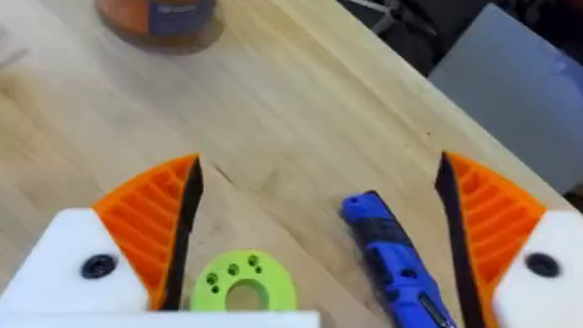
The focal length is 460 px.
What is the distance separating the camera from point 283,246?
445mm

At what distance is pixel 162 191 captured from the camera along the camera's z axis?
15.9cm

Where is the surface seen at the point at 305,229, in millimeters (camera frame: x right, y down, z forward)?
(14, 64, 460)

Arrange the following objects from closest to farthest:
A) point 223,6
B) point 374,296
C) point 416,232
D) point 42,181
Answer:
1. point 42,181
2. point 374,296
3. point 416,232
4. point 223,6

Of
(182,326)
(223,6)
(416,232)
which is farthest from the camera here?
(223,6)

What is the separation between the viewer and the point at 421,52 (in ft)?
6.159

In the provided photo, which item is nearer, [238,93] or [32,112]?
[32,112]

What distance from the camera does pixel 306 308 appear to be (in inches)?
16.71

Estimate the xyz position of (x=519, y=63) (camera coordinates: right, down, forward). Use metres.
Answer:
(0.706, -0.310, 1.381)

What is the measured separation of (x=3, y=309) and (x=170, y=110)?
379 millimetres

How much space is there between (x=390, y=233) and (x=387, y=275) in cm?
3.9

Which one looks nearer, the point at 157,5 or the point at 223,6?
the point at 157,5

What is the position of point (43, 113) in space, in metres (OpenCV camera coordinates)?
(-0.225, -0.047, 0.430)

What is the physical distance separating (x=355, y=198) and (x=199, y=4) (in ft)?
0.817

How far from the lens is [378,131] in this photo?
0.551 metres

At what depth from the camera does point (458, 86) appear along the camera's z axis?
1.526 meters

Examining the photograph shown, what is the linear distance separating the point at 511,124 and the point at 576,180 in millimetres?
298

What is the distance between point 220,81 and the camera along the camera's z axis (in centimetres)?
51.1

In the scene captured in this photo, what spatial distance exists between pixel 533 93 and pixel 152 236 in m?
1.529

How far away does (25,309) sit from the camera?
108mm

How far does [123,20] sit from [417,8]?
114.6 centimetres

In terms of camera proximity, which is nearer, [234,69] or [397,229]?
[397,229]

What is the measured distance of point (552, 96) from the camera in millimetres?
1393
